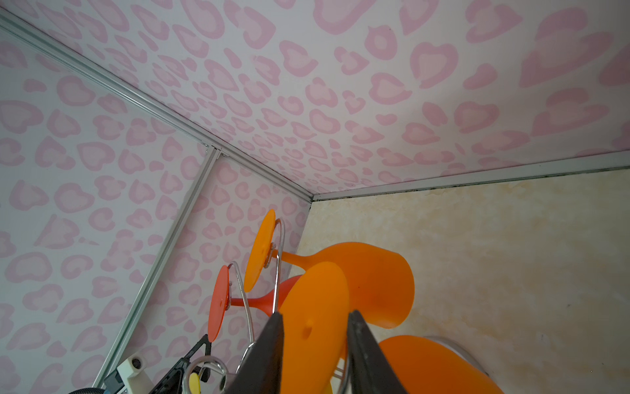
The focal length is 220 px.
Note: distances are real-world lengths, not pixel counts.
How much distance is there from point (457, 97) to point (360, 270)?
0.913ft

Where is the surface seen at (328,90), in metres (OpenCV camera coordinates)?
(0.027, -0.180, 0.393)

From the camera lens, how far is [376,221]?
566 millimetres

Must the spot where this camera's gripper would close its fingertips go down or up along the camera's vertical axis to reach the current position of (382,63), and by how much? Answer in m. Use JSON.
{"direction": "up", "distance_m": 0.229}

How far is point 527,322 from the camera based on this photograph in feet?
0.955

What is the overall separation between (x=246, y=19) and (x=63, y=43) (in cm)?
56.5

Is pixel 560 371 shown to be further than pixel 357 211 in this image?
No

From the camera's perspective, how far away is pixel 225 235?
0.758 m

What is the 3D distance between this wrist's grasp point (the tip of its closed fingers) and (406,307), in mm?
171

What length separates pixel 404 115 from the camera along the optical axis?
380mm

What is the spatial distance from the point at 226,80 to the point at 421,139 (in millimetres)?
414

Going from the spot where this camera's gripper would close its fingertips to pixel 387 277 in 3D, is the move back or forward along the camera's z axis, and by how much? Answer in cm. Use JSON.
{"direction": "forward", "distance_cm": 12.3}

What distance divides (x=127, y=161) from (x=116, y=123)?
0.099m

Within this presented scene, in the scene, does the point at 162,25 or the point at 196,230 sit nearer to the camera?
the point at 162,25

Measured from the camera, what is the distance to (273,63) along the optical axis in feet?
1.261

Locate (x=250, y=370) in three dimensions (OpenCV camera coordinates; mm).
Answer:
(-18, 47, 64)

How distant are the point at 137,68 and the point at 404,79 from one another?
0.615 metres

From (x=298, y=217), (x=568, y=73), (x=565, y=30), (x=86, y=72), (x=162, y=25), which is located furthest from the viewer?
(x=298, y=217)

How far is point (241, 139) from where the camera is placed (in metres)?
0.689

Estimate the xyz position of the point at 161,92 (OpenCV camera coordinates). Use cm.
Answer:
(-40.9, -26.8, 59.6)

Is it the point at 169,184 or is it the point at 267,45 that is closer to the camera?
the point at 267,45

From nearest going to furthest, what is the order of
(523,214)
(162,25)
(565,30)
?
(565,30) → (523,214) → (162,25)

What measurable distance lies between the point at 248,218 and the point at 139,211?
0.315m

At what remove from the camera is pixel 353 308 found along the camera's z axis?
215mm

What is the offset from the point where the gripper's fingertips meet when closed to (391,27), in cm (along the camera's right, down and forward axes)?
(9.7, -24.5, 17.5)

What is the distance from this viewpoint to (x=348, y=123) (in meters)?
0.452

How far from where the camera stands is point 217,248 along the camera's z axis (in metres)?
0.742
